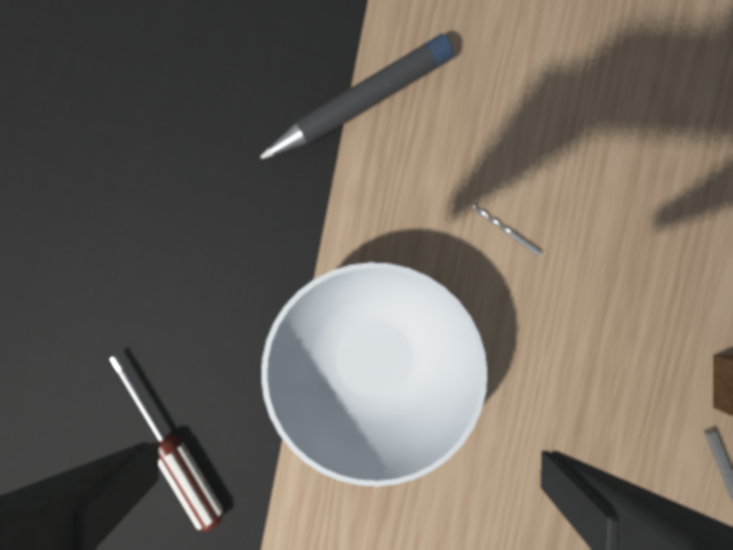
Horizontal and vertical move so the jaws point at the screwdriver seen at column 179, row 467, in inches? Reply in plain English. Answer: 4.5 inches left and 3.0 inches down to line up with the screwdriver seen at column 179, row 467.
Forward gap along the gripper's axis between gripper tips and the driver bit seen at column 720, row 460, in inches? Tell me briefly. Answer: 6.3 inches ahead.
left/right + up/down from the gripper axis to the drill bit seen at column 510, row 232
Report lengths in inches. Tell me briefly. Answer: The move is 4.0 inches right and 3.1 inches up.
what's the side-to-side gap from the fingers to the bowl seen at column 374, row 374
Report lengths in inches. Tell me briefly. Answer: 0.5 inches right, more or less.
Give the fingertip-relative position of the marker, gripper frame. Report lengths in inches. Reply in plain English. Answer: 0.3 inches right, 6.4 inches up and 6.2 inches forward to reach the marker.
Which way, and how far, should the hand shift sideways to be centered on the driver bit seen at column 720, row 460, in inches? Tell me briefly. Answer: Approximately 9.5 inches right.
